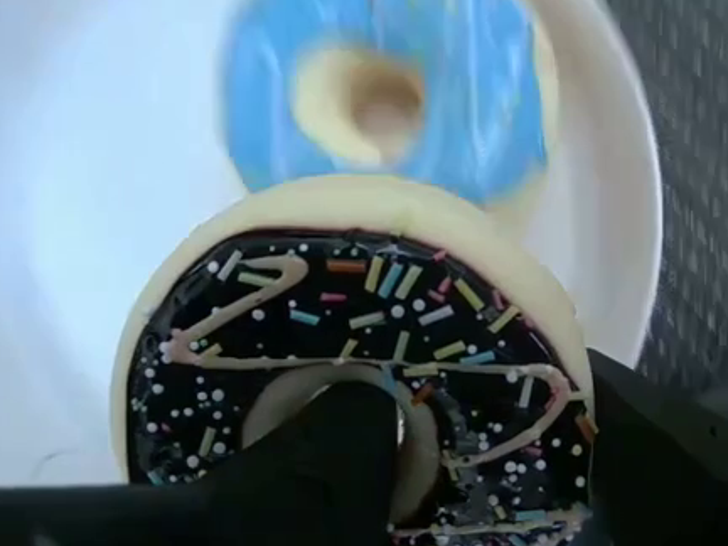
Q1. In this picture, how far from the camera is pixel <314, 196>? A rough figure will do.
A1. 0.08 m

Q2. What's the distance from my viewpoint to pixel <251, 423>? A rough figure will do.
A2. 0.08 m

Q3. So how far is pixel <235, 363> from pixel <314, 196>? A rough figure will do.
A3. 0.03 m

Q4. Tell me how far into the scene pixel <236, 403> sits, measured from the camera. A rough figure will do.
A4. 0.08 m

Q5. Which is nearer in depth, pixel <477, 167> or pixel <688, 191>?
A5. Pixel <477, 167>

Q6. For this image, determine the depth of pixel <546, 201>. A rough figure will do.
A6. 0.14 m

